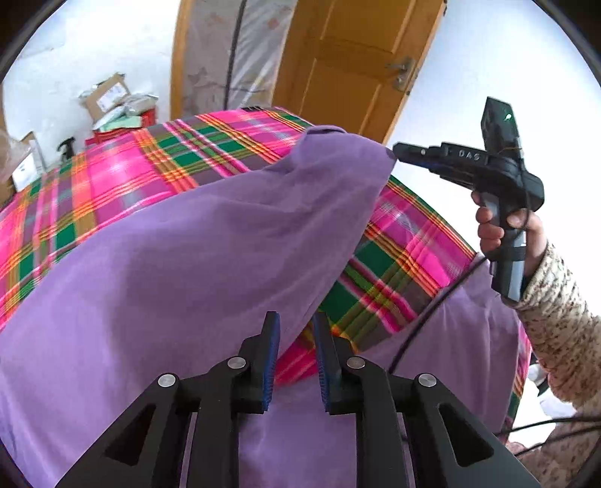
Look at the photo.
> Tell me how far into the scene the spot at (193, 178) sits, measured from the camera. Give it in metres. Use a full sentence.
Measured from the camera, the spot at (193, 178) is 0.251 m away.
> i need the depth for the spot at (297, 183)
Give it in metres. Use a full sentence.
From the look of it, the spot at (297, 183) is 0.265 m from the camera.
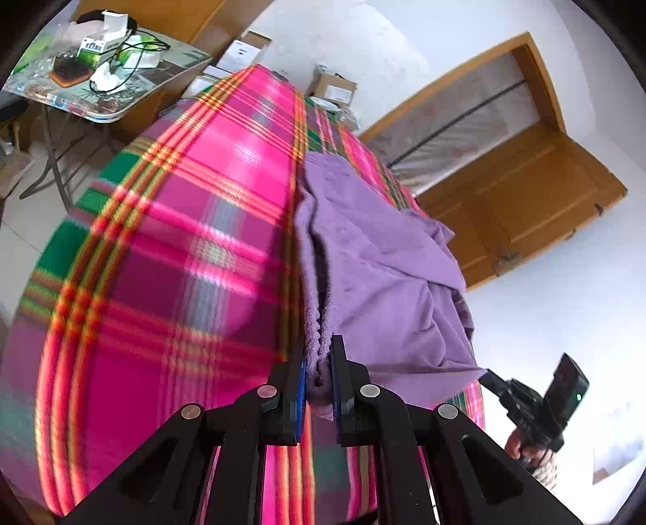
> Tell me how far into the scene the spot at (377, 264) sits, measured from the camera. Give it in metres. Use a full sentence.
Measured from the camera, the spot at (377, 264) is 0.256 m away.
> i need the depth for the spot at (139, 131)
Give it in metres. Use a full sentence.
From the look of it, the spot at (139, 131) is 0.737 m from the camera.
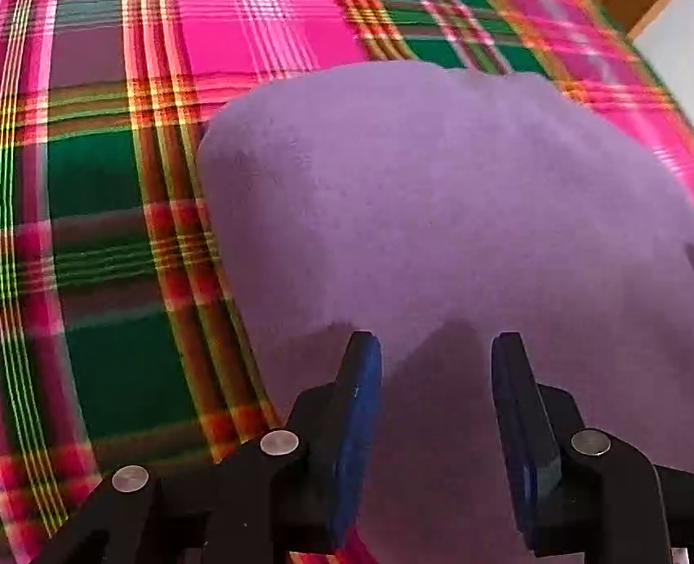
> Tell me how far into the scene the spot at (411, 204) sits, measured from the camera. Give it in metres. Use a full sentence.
Measured from the camera, the spot at (411, 204) is 0.167 m away.
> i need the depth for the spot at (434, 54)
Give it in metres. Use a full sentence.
From the look of it, the spot at (434, 54) is 0.286 m from the camera.
